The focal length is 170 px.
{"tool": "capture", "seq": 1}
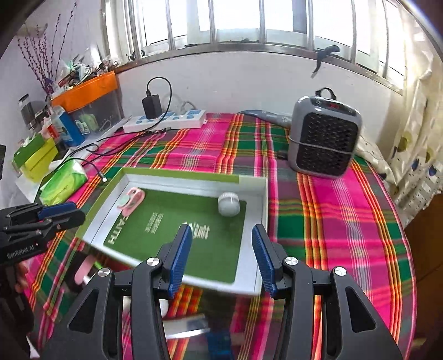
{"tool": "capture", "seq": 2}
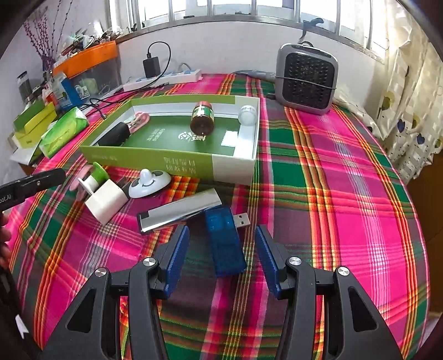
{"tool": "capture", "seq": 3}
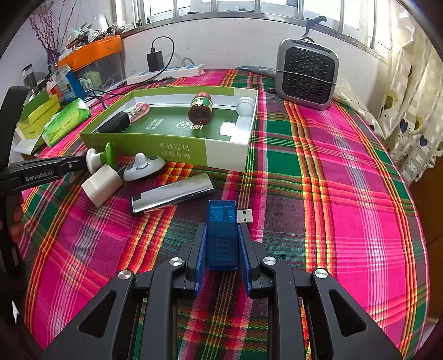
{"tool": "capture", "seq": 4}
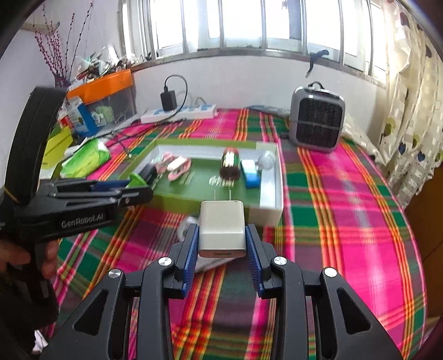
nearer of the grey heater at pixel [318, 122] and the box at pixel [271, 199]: the box
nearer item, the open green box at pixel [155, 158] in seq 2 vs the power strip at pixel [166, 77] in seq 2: the open green box
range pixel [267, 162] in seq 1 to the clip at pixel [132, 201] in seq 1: 9.0 in
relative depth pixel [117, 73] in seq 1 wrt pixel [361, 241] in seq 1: 11.4 in
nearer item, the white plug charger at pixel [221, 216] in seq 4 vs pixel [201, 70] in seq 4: the white plug charger at pixel [221, 216] in seq 4
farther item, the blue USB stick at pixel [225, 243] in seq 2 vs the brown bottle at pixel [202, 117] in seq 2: the brown bottle
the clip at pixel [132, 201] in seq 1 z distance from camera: 9.0 in
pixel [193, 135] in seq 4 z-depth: 14.8 in
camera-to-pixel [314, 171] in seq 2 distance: 7.0 in
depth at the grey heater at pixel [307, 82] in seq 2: 9.2 in
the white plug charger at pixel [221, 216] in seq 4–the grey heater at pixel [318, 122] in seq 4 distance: 11.4 in
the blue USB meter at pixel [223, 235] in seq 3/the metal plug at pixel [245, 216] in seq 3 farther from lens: the metal plug
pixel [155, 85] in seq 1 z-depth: 18.9 in
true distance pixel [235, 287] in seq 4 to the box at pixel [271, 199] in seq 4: 5.1 in
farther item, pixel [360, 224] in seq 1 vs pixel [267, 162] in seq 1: pixel [267, 162] in seq 1
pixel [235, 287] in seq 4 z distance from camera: 5.9 in
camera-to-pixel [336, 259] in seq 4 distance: 6.1 in
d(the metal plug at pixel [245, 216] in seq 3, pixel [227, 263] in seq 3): 1.7 in
